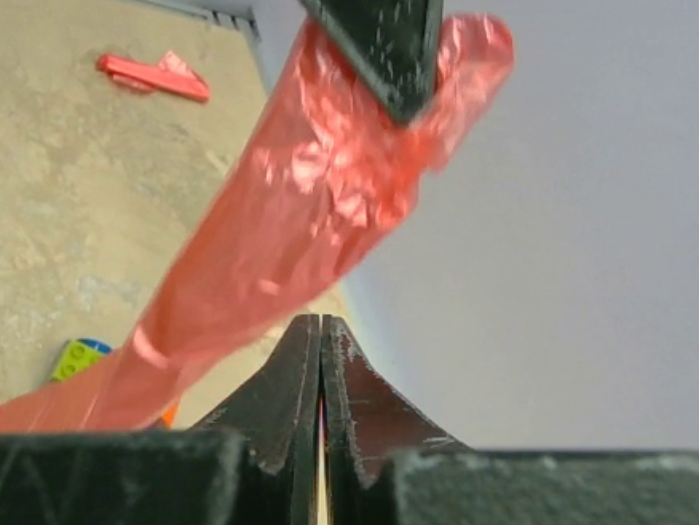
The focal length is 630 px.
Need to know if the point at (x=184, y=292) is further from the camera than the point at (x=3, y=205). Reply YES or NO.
NO.
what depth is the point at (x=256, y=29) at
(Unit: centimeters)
85.1 cm.
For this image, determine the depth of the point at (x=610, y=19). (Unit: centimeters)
53.5 cm.
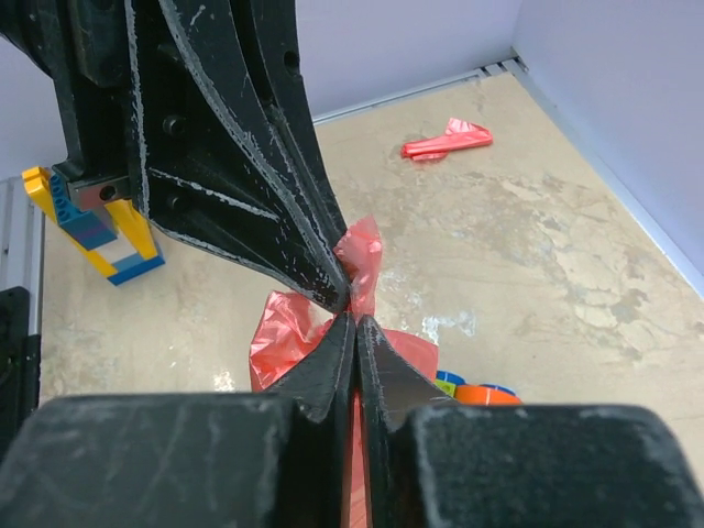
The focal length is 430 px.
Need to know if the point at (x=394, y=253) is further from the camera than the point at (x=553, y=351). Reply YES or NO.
YES.
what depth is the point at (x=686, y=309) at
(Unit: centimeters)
45.6 cm.
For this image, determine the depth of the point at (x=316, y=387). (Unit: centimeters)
8.4 cm.
